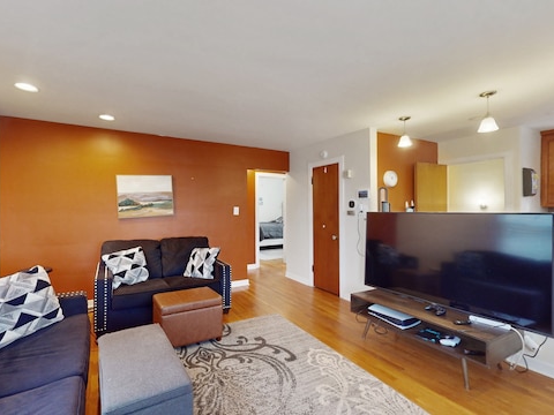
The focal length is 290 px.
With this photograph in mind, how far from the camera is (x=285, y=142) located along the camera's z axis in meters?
4.53

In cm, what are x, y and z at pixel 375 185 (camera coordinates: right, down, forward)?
(126, -29, 382)

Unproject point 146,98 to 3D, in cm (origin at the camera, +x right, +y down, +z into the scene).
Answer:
(-123, -102, 257)

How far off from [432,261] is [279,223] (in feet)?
19.9

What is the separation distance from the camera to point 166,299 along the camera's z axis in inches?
103

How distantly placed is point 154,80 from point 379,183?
2957mm

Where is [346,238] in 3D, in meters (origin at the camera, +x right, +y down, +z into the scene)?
(0.96, 0.43, 4.10)

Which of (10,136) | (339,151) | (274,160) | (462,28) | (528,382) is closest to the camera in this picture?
(462,28)

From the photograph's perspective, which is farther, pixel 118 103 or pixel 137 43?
pixel 118 103

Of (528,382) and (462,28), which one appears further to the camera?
(528,382)

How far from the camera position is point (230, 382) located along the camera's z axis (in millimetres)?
2081

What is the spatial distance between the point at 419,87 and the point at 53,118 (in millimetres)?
3805

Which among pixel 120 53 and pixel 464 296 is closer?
pixel 120 53

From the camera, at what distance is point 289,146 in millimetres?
4885

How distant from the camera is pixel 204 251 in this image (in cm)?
351

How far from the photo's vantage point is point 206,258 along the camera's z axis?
3.45 metres

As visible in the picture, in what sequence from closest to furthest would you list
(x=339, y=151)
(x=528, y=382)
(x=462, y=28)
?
(x=462, y=28)
(x=528, y=382)
(x=339, y=151)

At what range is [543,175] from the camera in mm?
4404

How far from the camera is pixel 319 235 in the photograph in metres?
4.64

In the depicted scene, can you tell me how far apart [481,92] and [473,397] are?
2.50 m

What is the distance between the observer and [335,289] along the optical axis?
14.1ft

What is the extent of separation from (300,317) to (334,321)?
0.38m

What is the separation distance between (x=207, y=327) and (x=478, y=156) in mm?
4405
